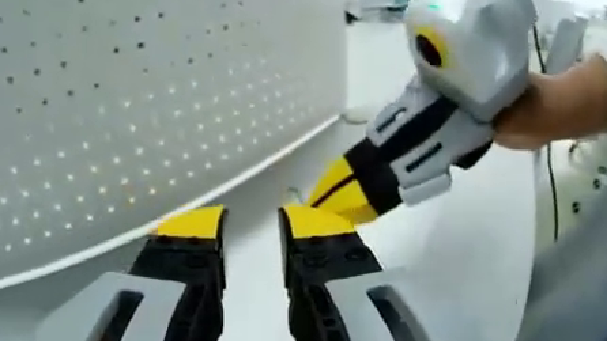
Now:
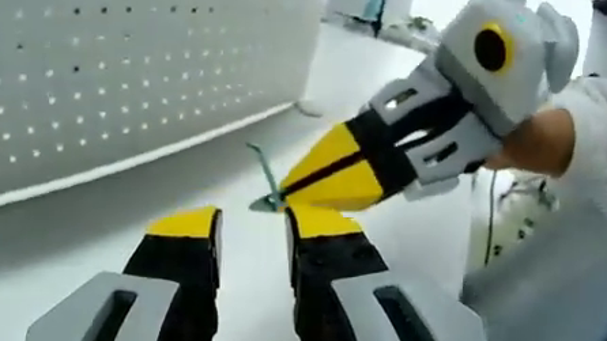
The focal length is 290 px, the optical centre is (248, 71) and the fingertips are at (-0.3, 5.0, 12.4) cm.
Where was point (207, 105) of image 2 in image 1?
[248, 140]
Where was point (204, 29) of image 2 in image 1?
[226, 70]
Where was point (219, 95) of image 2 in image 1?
[259, 128]
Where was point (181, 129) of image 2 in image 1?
[228, 169]
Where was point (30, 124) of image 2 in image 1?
[78, 193]
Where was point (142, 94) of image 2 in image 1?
[180, 146]
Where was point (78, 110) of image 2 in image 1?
[121, 173]
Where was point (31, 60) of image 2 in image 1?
[66, 137]
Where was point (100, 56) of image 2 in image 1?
[129, 120]
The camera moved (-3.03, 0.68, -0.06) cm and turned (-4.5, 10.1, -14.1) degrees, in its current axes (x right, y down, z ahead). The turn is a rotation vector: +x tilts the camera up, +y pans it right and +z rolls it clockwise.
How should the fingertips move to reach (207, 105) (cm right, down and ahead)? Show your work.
Same point in image 1: (248, 140)
Lens distortion: small
With the camera's turn undone = (248, 140) rotated by (4.5, -10.1, 14.1) degrees = (183, 109)
Disparity in x = 183 - 207 = -24 px
Pixels from centre = 183 - 248 = -65 px
Depth = (focal length * move right - pixels from centre * move ahead) / disparity = (290 * (-3.03) - (-65) * (-0.06)) / (-24) = (-878.7 - 3.9) / (-24) = -882.6 / (-24) = 36.8 cm
Right of the camera = (x - centre x) * depth / focal length = (207 - 248) * 36.8 / 290 = -5.2 cm
Down from the camera = (y - centre y) * depth / focal length = (105 - 71) * 36.8 / 290 = 4.3 cm
Offset = (right, down, depth) - fingertips = (-5.2, 4.3, 36.8) - (-0.3, 5.0, 12.4) = (-4.9, -0.7, 24.4) cm
Between the fingers? no
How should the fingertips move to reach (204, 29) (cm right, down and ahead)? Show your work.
Same point in image 1: (226, 70)
Lens distortion: small
With the camera's turn undone = (226, 70) rotated by (4.5, -10.1, 14.1) degrees = (177, 35)
Disparity in x = 177 - 204 = -27 px
Pixels from centre = 177 - 248 = -71 px
Depth = (focal length * move right - pixels from centre * move ahead) / disparity = (290 * (-3.03) - (-71) * (-0.06)) / (-27) = (-878.7 - 4.26) / (-27) = -882.96 / (-27) = 32.7 cm
Right of the camera ≈ -5.0 cm
Down from the camera ≈ -4.9 cm
Offset = (right, down, depth) - fingertips = (-5.0, -4.9, 32.7) - (-0.3, 5.0, 12.4) = (-4.7, -9.9, 20.3) cm
Between the fingers? no
